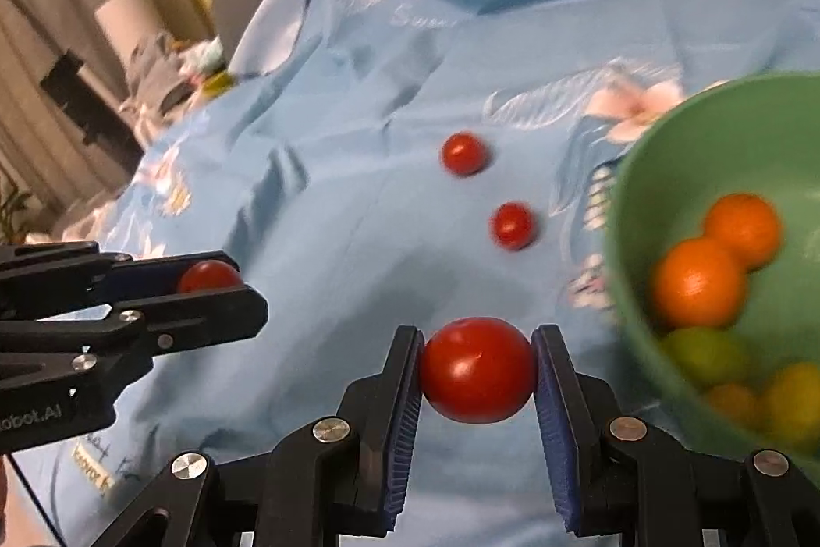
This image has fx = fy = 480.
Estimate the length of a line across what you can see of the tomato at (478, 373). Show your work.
True size ≈ 2.5 cm
Edges: (478, 317), (478, 422)
Apparent size = 422 − 317 = 105 px
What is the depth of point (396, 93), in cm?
42.0
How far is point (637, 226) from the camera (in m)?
0.203
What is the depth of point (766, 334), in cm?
19.0
